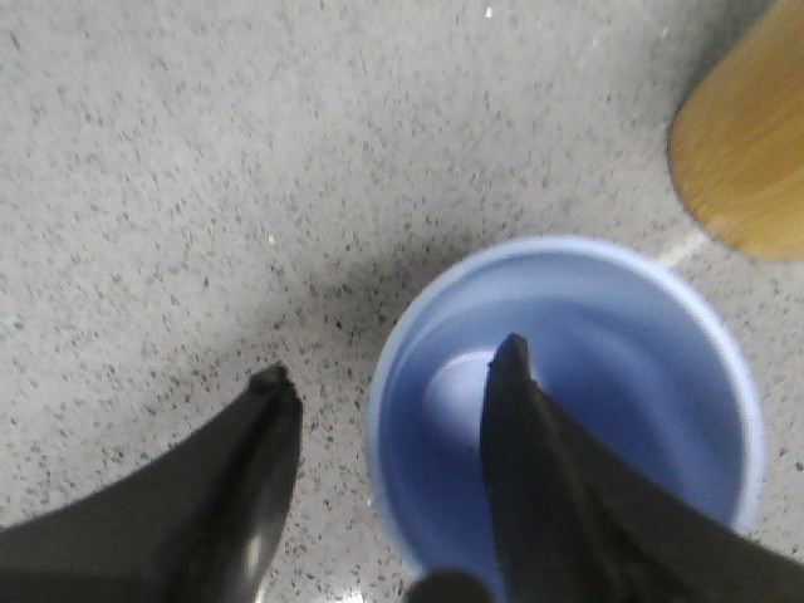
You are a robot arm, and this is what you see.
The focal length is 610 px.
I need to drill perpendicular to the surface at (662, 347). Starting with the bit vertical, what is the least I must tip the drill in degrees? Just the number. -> 78
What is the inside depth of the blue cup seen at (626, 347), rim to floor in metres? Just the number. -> 0.11
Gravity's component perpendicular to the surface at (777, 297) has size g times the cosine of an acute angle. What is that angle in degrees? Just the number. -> 0
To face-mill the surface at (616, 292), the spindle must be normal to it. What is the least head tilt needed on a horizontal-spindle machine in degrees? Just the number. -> 9
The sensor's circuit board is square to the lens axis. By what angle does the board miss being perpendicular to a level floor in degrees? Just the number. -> 80
